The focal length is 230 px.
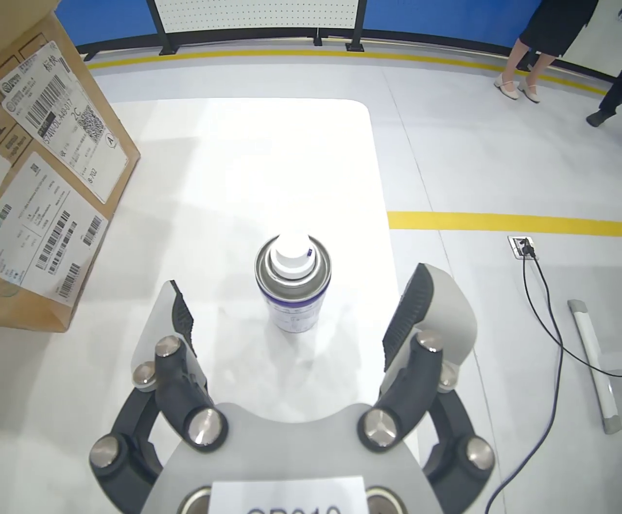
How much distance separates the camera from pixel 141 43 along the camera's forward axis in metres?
1.689

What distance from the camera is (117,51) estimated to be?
1.780 m

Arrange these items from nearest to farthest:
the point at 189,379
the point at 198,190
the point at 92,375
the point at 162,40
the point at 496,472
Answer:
the point at 189,379 → the point at 92,375 → the point at 198,190 → the point at 496,472 → the point at 162,40

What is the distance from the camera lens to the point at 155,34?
5.396ft

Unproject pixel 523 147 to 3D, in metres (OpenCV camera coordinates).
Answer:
(1.333, -0.690, 1.316)

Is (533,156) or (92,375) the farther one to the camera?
(533,156)

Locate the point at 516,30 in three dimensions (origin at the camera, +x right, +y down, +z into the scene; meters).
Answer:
(1.690, -1.827, 1.564)

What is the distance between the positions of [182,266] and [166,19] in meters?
2.418

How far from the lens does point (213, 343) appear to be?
0.205m

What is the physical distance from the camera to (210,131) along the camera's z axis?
1.034 ft

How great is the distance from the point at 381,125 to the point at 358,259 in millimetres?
1433

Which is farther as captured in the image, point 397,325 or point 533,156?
point 533,156

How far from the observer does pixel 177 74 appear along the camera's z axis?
1.593 metres

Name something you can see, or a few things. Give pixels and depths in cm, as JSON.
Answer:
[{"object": "can", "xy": [293, 288], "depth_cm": 12.6}]

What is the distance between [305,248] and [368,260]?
5.32 inches

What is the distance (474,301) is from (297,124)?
966 millimetres

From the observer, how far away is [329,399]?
0.186 meters

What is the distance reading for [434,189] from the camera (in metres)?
1.161
